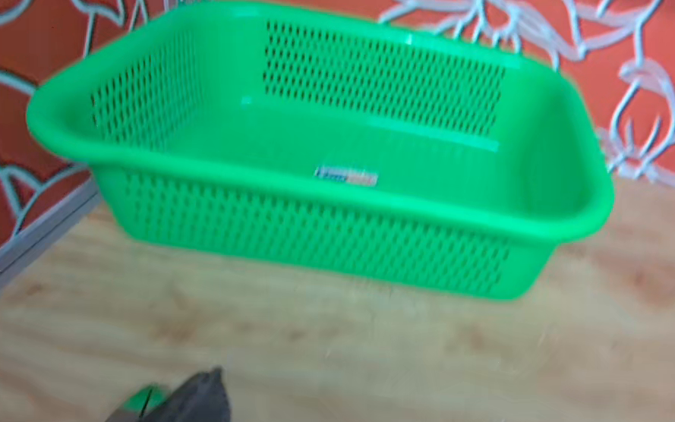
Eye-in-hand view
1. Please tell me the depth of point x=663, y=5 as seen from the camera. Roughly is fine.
In camera coordinates, point x=663, y=5 has a depth of 43 cm.
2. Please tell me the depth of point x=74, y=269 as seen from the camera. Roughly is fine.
In camera coordinates, point x=74, y=269 has a depth of 39 cm.
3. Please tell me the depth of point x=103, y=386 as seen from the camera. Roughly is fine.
In camera coordinates, point x=103, y=386 has a depth of 33 cm.
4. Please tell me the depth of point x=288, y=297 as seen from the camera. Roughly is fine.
In camera coordinates, point x=288, y=297 has a depth of 37 cm.
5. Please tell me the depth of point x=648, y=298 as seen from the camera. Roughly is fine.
In camera coordinates, point x=648, y=298 has a depth of 36 cm.
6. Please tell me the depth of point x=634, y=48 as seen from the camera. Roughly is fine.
In camera coordinates, point x=634, y=48 has a depth of 46 cm.
